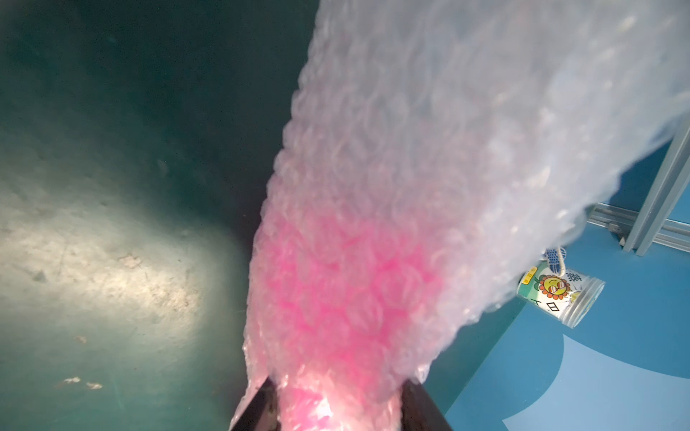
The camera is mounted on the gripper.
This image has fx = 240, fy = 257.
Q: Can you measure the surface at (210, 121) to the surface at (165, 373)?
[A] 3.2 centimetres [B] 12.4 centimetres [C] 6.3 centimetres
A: [B]
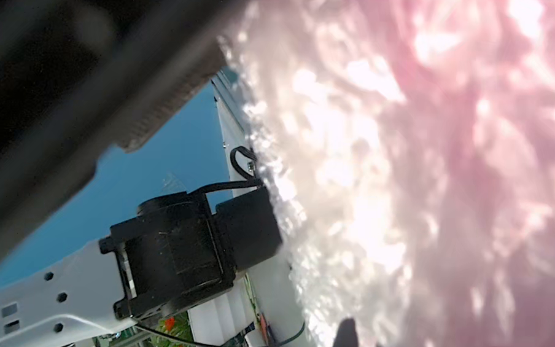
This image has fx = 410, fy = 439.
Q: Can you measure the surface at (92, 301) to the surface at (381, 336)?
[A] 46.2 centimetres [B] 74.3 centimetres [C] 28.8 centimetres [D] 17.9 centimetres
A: [C]
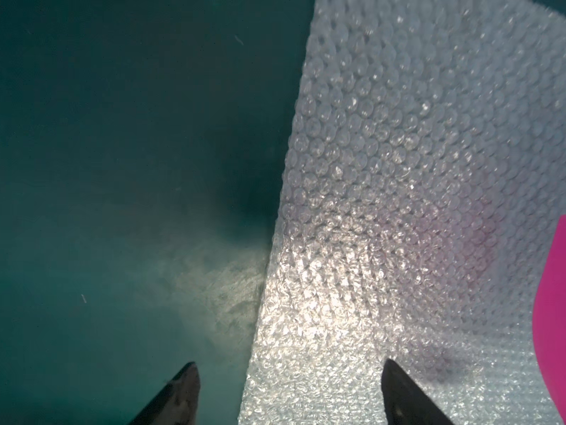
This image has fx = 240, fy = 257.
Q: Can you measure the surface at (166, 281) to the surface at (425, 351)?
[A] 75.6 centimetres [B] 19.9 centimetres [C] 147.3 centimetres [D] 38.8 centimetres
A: [B]
